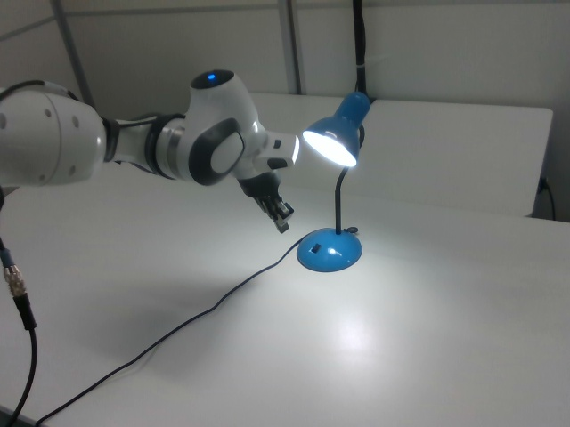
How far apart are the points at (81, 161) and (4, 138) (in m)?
0.088
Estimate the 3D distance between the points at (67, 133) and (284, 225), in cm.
52.0
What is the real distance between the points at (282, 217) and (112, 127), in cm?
33.3
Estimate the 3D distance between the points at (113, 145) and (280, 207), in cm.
31.3
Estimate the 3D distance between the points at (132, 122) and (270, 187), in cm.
25.6
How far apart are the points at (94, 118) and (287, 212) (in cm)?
41.5
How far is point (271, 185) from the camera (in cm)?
94.4
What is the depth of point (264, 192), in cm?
94.7
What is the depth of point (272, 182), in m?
0.945
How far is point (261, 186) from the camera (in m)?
0.936
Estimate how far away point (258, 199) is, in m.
1.002
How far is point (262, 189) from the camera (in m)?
0.942
